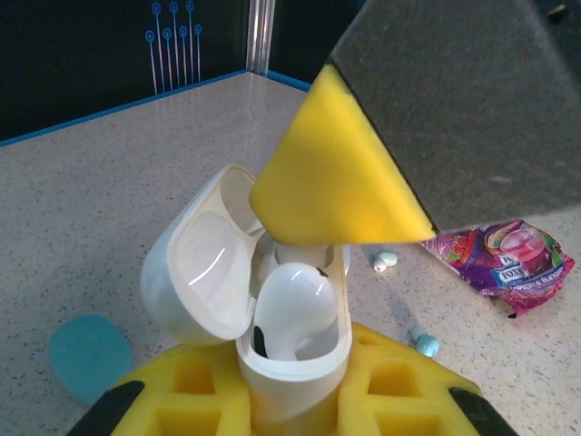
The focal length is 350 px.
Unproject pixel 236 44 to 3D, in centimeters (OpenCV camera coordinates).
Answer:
(-11.6, -37.3, 75.6)

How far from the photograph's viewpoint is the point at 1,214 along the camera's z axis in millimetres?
336

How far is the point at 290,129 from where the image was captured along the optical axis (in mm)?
66

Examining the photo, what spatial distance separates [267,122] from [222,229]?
531 mm

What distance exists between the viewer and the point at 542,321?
0.328 m

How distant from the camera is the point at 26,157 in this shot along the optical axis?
412 mm

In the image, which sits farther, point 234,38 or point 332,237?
point 234,38

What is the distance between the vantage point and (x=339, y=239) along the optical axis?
0.230ft

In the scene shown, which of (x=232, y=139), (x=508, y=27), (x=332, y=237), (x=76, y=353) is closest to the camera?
(x=508, y=27)

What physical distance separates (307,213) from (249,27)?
0.805m

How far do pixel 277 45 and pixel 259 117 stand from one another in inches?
11.56

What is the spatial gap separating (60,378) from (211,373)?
0.202 meters

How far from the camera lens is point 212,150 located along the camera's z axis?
0.485m

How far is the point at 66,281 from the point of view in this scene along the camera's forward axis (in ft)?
0.946

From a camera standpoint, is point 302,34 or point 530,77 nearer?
point 530,77

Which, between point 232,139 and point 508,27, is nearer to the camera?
point 508,27

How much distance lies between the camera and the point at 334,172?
2.51 inches

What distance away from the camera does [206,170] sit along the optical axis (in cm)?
44.4

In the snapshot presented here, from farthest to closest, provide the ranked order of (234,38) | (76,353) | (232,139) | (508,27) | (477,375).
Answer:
(234,38) → (232,139) → (477,375) → (76,353) → (508,27)

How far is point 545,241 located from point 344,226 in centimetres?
37.8

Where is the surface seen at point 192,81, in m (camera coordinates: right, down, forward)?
(-0.194, -0.268, 0.693)

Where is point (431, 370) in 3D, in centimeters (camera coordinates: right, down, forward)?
(2.6, 2.8, 6.4)

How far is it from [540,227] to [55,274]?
1.785 ft
